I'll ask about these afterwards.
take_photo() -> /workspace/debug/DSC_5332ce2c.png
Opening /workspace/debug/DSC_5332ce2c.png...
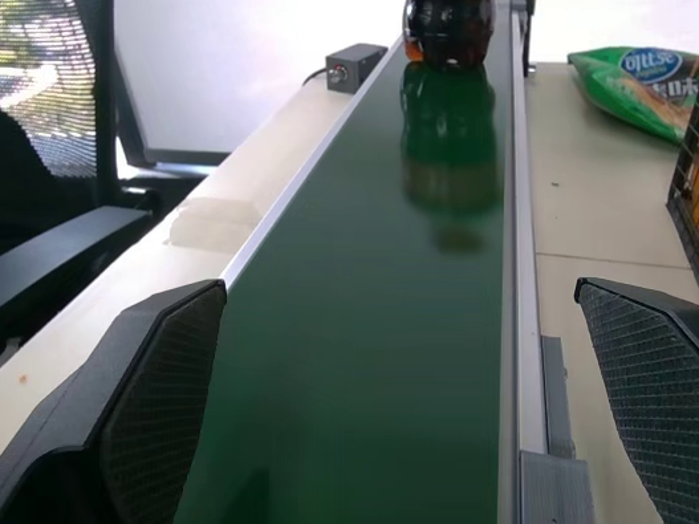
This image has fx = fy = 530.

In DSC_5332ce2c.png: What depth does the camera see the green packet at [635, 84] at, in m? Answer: 0.402 m
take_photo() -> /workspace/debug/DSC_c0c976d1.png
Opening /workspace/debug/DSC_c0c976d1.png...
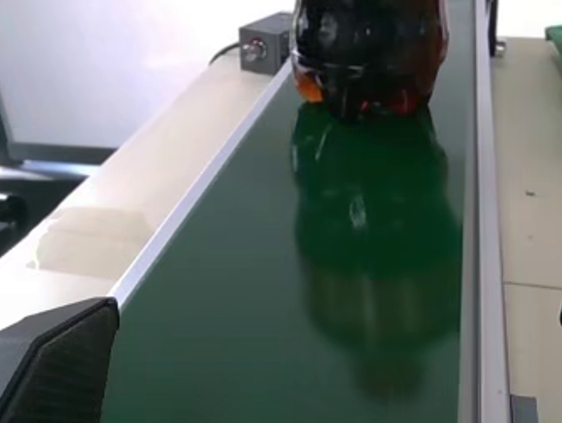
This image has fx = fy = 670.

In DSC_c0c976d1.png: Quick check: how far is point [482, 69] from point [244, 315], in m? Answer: 0.209 m
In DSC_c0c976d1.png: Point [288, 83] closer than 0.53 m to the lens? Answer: yes
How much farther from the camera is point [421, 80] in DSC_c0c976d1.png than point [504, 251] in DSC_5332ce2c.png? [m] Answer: 0.095 m
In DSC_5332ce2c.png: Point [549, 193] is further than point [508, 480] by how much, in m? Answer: 0.235 m
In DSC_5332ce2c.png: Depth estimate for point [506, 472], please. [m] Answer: 0.107 m
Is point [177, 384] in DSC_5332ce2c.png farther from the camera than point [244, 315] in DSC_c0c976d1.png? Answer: no
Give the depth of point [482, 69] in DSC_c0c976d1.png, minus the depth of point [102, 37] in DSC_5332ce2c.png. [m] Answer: -0.346 m
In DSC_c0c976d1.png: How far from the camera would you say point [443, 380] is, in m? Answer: 0.134 m
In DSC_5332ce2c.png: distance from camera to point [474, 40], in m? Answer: 0.325 m
